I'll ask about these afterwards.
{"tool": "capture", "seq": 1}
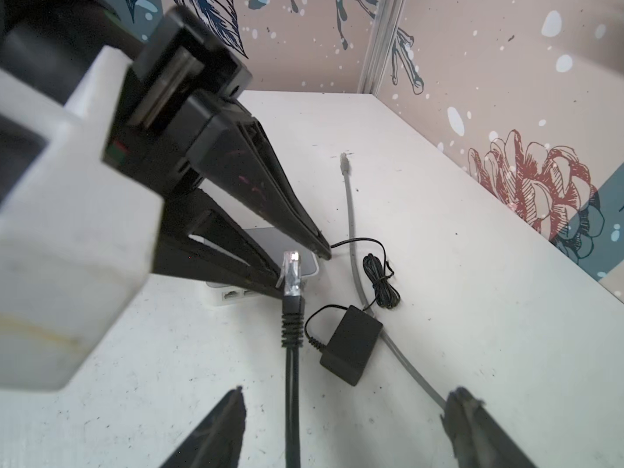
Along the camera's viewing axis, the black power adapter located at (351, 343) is 24.0 cm out.
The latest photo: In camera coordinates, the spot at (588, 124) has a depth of 39.9 cm.
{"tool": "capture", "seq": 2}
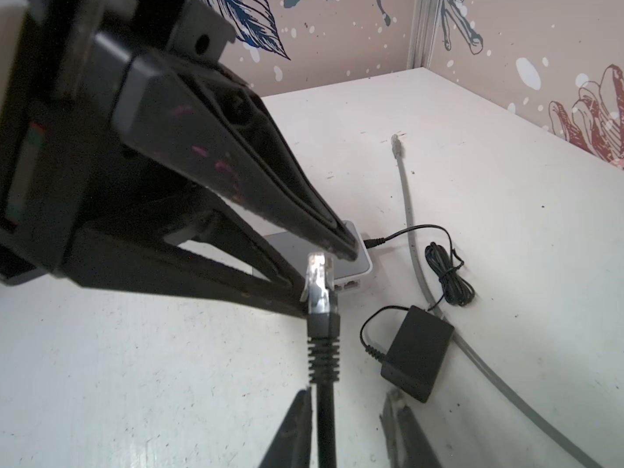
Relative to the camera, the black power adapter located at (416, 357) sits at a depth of 19.2 cm.
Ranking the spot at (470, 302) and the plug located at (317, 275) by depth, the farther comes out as the spot at (470, 302).
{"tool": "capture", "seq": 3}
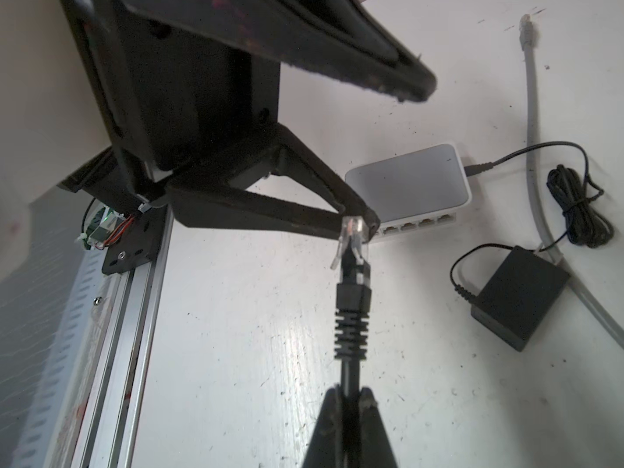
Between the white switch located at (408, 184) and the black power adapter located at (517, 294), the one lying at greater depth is the white switch.
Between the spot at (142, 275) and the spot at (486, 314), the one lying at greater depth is the spot at (142, 275).
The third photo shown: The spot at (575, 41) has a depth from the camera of 26.7 cm.
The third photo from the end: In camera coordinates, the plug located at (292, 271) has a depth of 14.6 cm.
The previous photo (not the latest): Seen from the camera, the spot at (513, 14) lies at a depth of 47.4 cm.
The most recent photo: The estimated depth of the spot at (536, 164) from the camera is 22.2 cm.
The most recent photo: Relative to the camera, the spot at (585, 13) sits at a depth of 27.9 cm.
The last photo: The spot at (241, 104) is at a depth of 13.8 cm.
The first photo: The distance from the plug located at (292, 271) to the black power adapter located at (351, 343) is 12.3 cm.
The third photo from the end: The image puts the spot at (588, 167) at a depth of 40.7 cm.
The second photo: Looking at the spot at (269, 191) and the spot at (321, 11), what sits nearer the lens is the spot at (269, 191).
